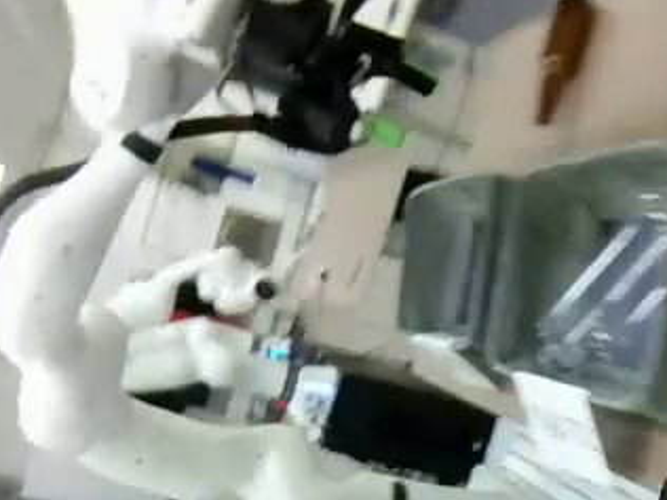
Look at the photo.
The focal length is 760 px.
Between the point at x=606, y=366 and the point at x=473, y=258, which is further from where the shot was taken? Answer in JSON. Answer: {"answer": "point at x=473, y=258"}
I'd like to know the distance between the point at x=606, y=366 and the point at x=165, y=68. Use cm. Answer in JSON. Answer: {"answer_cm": 51.0}
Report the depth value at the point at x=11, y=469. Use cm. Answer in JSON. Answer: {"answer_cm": 593.6}
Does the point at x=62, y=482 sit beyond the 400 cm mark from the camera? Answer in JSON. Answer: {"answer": true}
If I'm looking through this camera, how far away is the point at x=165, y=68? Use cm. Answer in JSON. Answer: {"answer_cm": 68.2}
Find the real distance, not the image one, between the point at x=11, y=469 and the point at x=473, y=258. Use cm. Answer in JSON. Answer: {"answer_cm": 589.6}
